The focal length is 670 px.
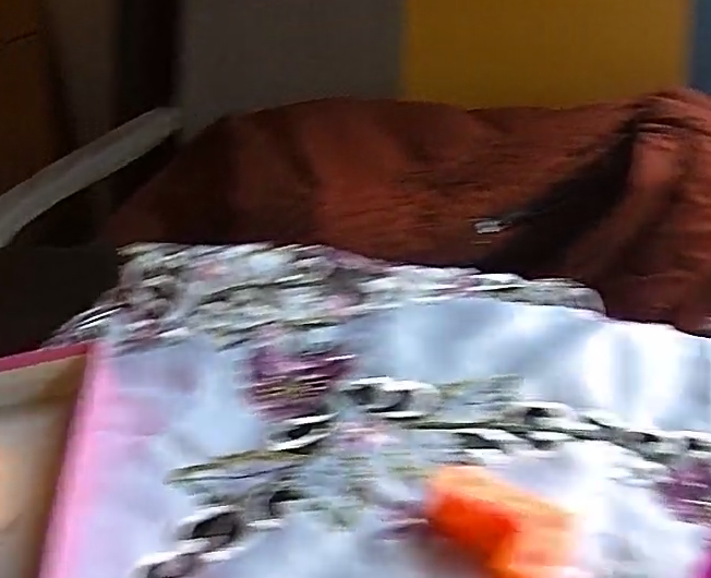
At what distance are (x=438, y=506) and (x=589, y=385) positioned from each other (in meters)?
0.135

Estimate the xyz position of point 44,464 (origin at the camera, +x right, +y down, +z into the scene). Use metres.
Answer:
(-0.160, 0.082, 0.309)

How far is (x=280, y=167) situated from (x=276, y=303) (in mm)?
348

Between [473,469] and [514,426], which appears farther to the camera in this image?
[514,426]

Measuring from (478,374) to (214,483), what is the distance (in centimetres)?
15.3

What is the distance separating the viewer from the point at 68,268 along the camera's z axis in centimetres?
52.2

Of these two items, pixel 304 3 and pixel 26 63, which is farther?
pixel 26 63

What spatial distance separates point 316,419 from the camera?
333mm

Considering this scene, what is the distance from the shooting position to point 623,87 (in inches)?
31.64

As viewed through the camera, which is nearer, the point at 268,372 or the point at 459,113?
the point at 268,372

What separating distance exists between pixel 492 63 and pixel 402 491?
2.341 ft

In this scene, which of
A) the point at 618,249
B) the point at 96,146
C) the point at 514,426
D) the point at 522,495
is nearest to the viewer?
the point at 522,495

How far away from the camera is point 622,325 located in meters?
0.407

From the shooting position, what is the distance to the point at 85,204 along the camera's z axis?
3.157ft

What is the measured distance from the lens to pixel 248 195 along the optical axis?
721mm

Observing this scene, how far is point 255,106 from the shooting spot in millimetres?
995

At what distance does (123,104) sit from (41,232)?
0.385 m

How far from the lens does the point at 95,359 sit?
33.5 cm

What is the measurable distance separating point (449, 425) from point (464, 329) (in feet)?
0.295

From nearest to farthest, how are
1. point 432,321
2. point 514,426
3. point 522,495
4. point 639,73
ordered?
1. point 522,495
2. point 514,426
3. point 432,321
4. point 639,73

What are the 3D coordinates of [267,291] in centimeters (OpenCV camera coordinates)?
(-5.6, 0.1, 43.5)

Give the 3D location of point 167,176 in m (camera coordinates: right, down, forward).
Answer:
(-0.256, -0.166, 0.904)

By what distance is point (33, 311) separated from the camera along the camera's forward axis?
46.6cm
